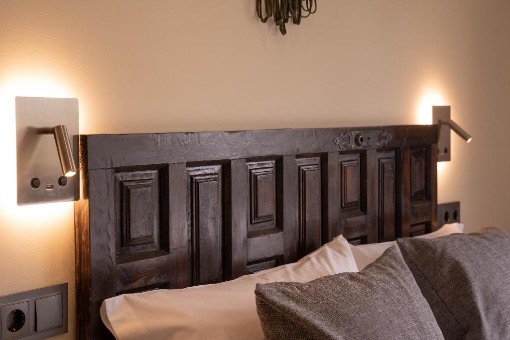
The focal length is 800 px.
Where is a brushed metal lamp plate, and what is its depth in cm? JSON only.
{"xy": [44, 149], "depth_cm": 152.4}
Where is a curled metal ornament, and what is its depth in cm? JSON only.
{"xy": [363, 139], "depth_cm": 202.0}
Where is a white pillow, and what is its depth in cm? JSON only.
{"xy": [379, 249], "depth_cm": 194.7}
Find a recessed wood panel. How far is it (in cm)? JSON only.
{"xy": [206, 223], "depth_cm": 172.0}
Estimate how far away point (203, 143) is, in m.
1.698
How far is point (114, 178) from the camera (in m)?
1.582
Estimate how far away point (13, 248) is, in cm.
150.5
